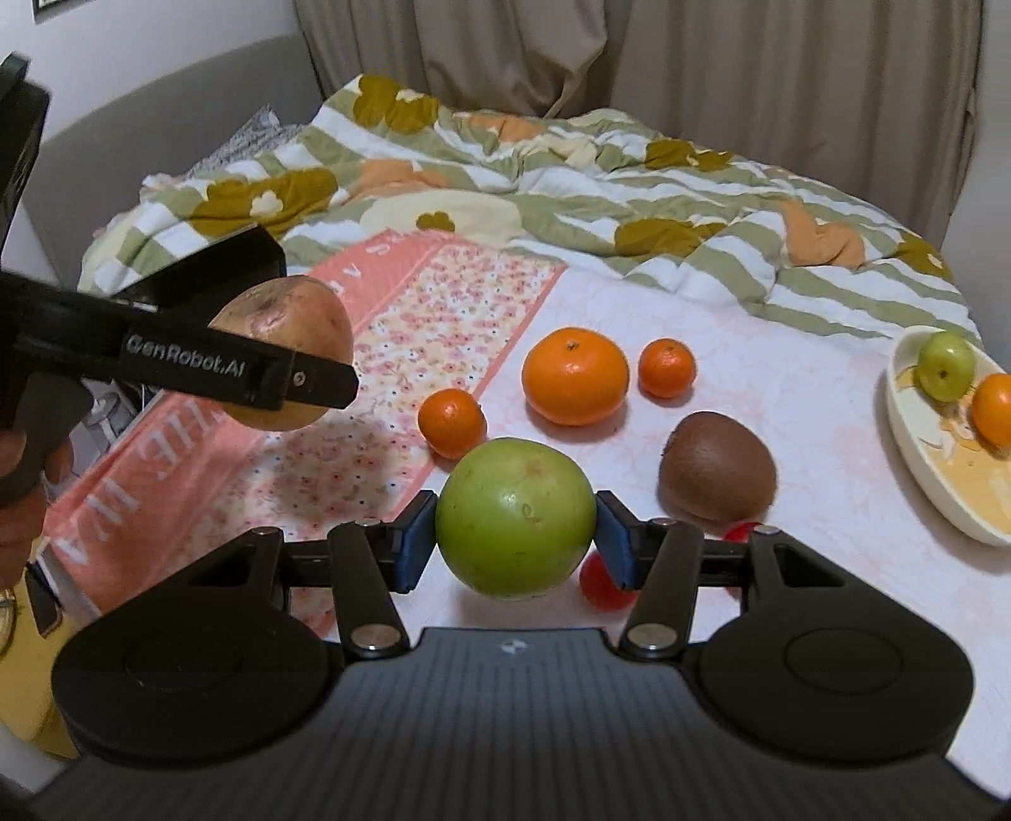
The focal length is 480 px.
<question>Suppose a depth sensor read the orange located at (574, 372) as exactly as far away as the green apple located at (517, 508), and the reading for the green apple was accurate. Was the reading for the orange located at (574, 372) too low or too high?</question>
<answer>too low</answer>
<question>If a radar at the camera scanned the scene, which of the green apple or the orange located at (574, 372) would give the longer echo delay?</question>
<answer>the orange</answer>
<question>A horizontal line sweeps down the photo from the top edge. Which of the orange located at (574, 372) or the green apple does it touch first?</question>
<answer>the orange</answer>
